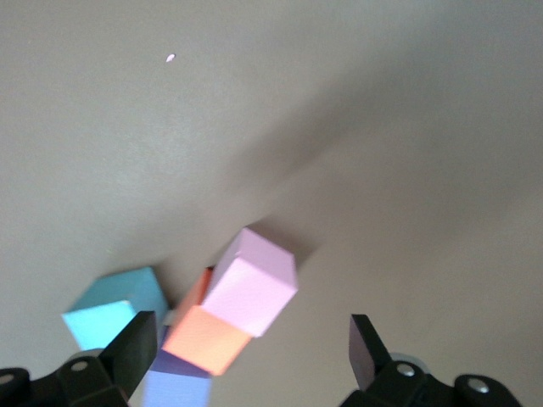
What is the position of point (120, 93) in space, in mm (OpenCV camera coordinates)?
(-132, -97, 280)

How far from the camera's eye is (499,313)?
1.217 ft

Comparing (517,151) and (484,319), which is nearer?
(517,151)

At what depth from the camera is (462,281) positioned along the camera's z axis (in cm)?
35.5

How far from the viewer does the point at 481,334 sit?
0.381 metres

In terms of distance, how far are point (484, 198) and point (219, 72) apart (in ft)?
0.918

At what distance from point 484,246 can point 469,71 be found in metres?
0.177

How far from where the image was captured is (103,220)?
32.0 cm

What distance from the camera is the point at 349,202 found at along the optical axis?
32.1 centimetres

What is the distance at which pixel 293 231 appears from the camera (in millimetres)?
330

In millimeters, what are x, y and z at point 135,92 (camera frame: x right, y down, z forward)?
(-119, -98, 280)

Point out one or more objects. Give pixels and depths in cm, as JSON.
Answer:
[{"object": "orange block", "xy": [207, 340], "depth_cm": 29.3}, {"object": "pink block", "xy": [249, 281], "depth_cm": 27.5}, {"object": "purple block", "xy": [178, 386], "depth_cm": 31.4}, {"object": "light blue block", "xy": [114, 309], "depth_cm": 28.7}]

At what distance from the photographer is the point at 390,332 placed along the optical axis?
0.376 meters

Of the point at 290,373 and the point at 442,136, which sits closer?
the point at 442,136

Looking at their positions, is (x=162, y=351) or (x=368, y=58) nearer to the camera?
(x=368, y=58)

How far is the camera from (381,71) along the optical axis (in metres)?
0.281

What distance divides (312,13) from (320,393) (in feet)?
1.354

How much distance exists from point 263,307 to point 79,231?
19.7 centimetres
